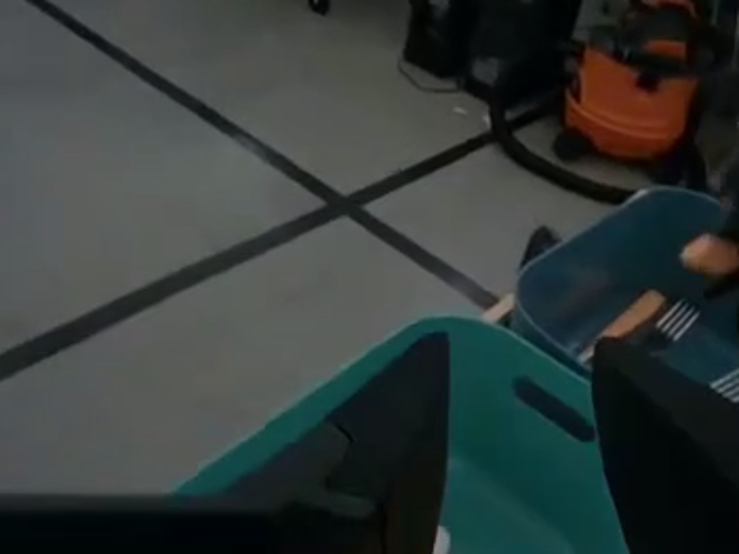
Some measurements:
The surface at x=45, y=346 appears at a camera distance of 1.7 metres.
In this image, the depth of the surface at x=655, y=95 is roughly 2.4 metres.
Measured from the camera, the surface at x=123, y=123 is 2.4 metres away.
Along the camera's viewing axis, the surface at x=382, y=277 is 2.0 metres out.
